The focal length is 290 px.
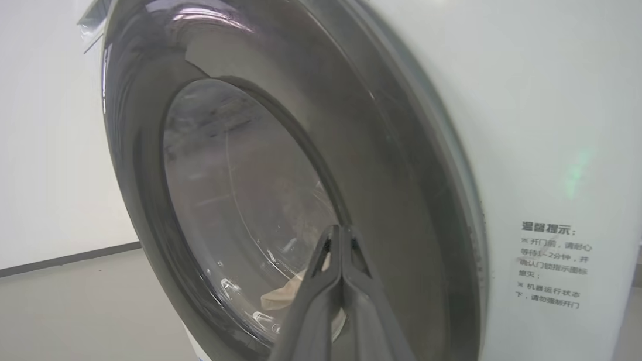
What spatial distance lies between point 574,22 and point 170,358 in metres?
0.999

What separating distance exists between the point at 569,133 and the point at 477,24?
0.064m

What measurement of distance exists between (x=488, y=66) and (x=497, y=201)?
6.6 cm

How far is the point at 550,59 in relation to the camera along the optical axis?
12.1cm

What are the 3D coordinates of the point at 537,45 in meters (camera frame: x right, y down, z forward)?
(0.092, -0.058, 0.122)

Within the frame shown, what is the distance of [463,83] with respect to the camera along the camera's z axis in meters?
0.148

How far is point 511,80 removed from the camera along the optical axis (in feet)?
0.433

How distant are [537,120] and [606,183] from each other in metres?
0.040

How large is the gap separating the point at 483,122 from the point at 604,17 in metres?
0.058

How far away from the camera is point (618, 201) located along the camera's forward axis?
0.116 meters

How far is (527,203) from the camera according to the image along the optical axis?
13.9 centimetres

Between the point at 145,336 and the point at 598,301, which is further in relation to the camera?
the point at 145,336

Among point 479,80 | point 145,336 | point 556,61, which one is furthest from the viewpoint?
point 145,336

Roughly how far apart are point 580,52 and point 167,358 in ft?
3.275

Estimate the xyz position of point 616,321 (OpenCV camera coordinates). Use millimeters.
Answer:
(141, 67, 121)

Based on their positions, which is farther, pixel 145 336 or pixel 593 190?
pixel 145 336

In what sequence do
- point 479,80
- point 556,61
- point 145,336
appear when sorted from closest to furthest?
point 556,61
point 479,80
point 145,336

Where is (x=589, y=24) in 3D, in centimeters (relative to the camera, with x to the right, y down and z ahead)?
(10.4, -6.1, 11.0)

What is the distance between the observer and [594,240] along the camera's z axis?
0.123 m

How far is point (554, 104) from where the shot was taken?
0.405 feet

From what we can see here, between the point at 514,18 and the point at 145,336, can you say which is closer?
the point at 514,18

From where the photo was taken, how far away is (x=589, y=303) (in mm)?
127

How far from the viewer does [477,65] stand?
0.459 ft
